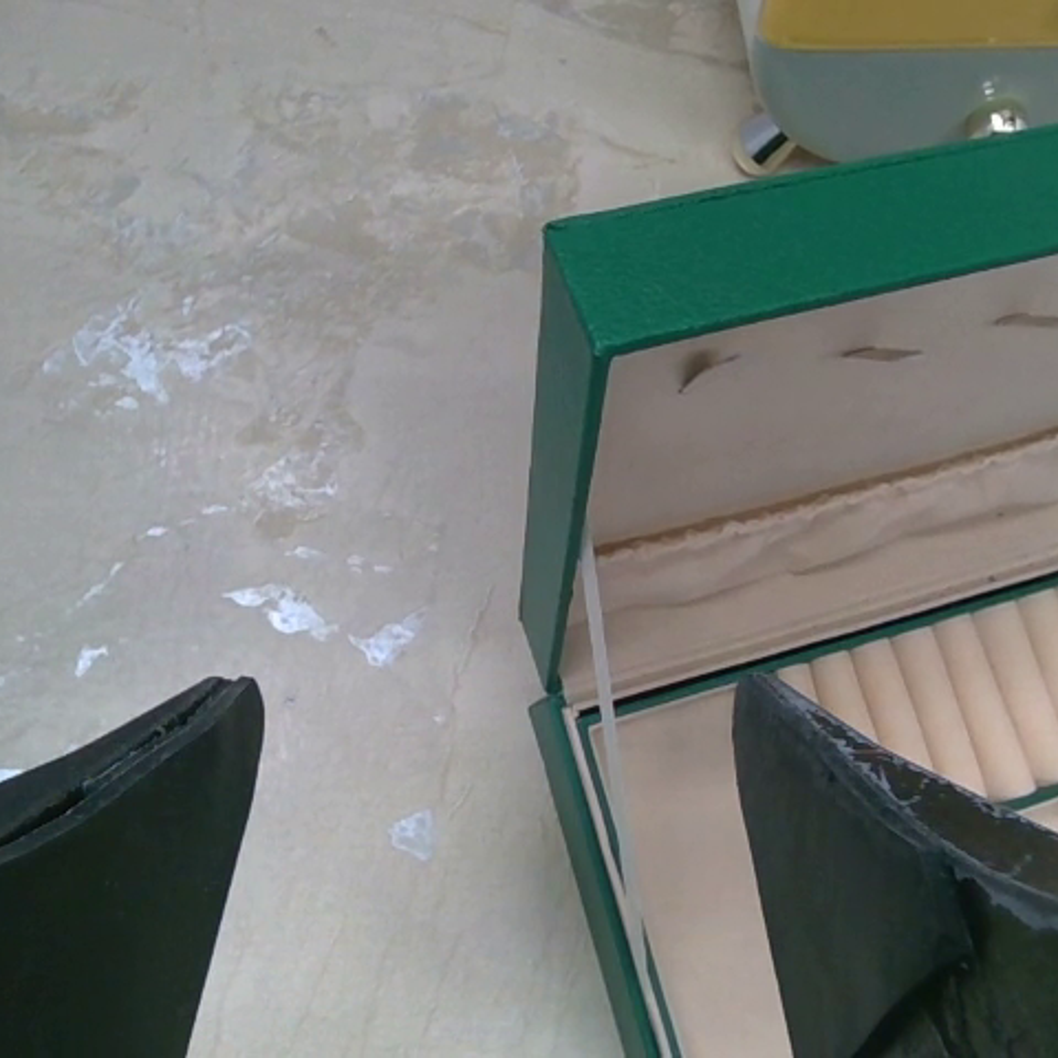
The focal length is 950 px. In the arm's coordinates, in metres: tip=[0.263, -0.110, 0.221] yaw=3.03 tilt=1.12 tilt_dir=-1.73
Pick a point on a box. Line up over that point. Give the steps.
Box: pixel (902, 364)
Spot straight below the gripper: (457, 764)
Error right in the image ~ 0.096 m
Error up in the image ~ 0.084 m
Image right, in the arm's axes = (cos(yaw), sin(yaw)) = (cos(3.03), sin(3.03)) = (-0.994, 0.111)
Image up, in the arm's axes = (-sin(yaw), cos(yaw)) = (-0.111, -0.994)
Move = error right * image right + error up * image up = 0.096 * (-0.994, 0.111) + 0.084 * (-0.111, -0.994) = (-0.105, -0.073) m
Target = tip + move = (0.263, -0.110) + (-0.105, -0.073) = (0.158, -0.183) m
Distance to move = sqrt((-0.105)**2 + (-0.073)**2) = 0.128 m
Lined up already (within 0.02 m)? 0.128 >= 0.02, so no
